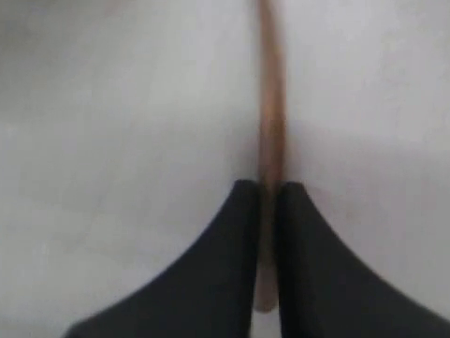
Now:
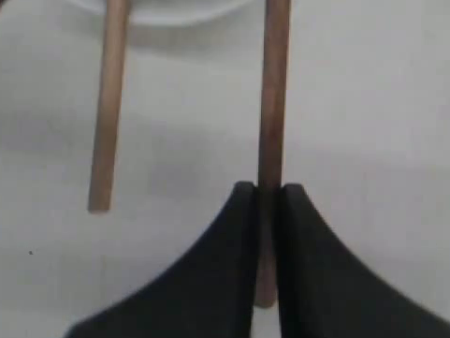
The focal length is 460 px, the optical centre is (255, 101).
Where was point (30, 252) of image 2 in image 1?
out of view
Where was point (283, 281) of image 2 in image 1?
on the gripper
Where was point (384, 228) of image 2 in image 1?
out of view
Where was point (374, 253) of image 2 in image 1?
out of view
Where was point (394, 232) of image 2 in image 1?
out of view
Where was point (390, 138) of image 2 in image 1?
hidden
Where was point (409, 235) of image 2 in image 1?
out of view
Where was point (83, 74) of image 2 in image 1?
out of view
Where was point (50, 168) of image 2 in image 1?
out of view
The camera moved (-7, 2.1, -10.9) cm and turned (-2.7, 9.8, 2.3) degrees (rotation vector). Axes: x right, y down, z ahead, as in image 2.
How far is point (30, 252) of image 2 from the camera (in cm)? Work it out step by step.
Same point in image 1: out of view, so can't triangulate
Estimated depth ~ 21.4 cm
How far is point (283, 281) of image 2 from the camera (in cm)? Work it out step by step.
Same point in image 1: it moves with the camera, so can't triangulate
Estimated depth ~ 9.0 cm
